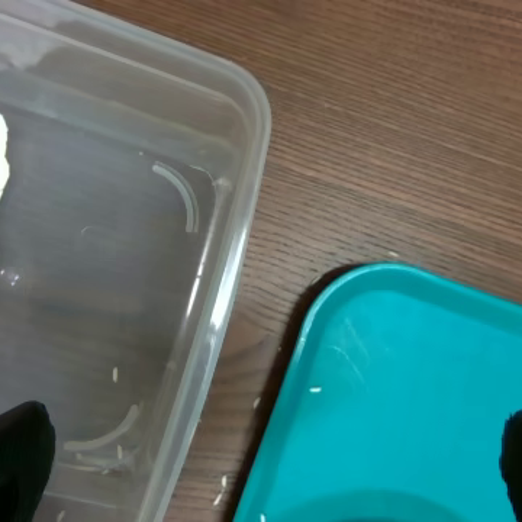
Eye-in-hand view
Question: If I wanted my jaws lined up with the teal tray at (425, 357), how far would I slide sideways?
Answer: Probably 8.1 cm to the right.

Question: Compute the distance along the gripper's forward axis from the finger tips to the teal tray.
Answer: I'd say 14.1 cm.

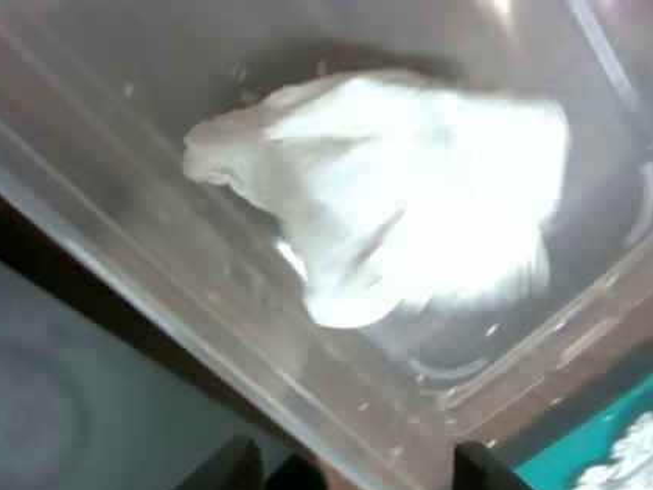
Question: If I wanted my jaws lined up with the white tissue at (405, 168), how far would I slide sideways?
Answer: Probably 1.7 cm to the right.

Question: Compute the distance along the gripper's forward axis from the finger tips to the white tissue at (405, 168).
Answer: I'd say 11.6 cm.

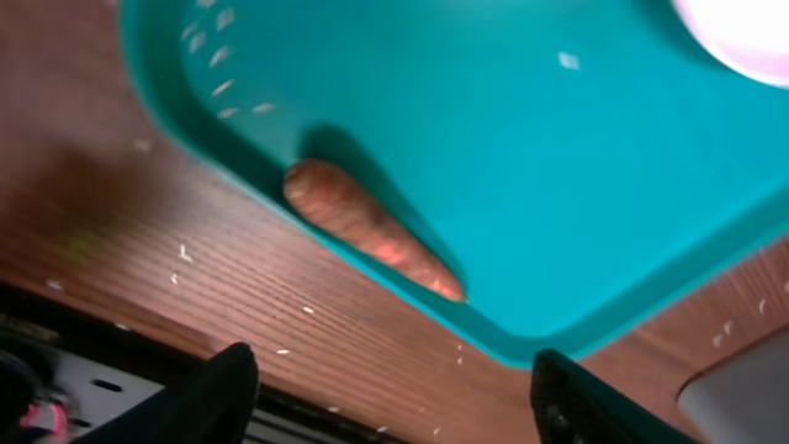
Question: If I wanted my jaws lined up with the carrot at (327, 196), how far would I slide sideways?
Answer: Probably 2.8 cm to the left.

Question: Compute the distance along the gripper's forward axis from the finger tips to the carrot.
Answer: I'd say 8.5 cm.

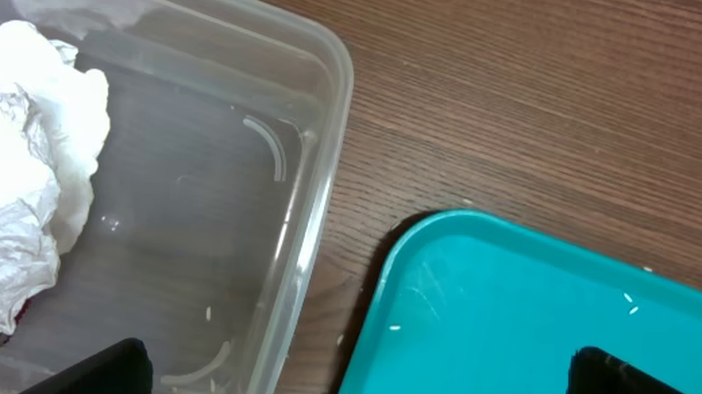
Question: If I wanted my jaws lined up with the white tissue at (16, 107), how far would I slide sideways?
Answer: Probably 14.6 cm to the left.

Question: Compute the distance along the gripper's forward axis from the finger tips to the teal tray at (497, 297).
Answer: I'd say 14.1 cm.

